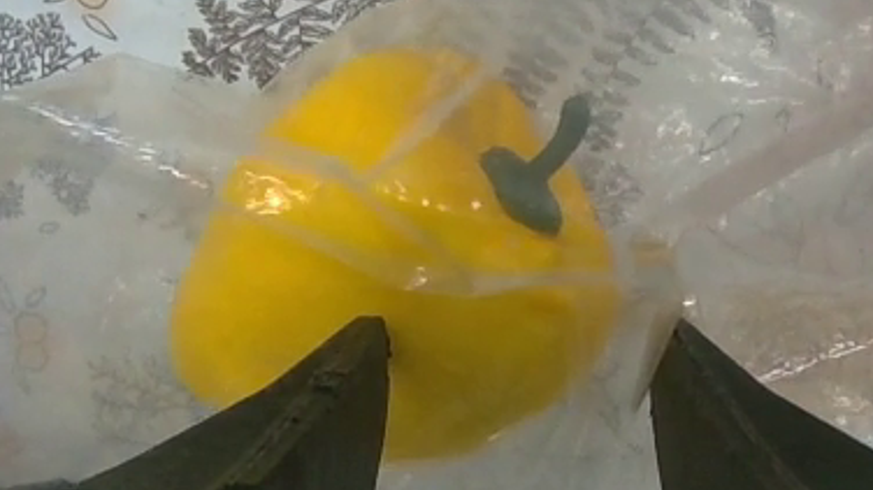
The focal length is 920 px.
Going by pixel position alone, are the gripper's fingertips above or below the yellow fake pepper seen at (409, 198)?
below
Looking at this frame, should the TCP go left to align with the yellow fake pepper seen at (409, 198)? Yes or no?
yes
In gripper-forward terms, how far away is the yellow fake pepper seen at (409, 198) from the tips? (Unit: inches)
0.8 in
